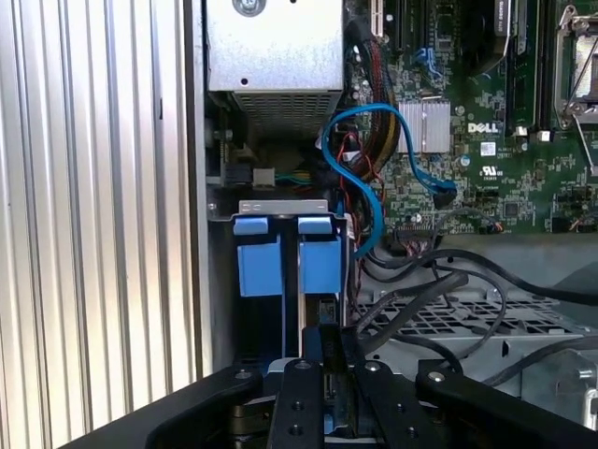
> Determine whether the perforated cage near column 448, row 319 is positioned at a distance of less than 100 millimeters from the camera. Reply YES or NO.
NO.
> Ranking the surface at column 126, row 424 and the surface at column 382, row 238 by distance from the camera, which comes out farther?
surface at column 382, row 238
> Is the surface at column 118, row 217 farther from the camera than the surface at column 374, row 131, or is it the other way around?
surface at column 118, row 217
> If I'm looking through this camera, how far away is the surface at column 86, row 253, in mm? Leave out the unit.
332
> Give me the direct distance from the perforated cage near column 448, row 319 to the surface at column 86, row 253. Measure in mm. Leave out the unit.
315
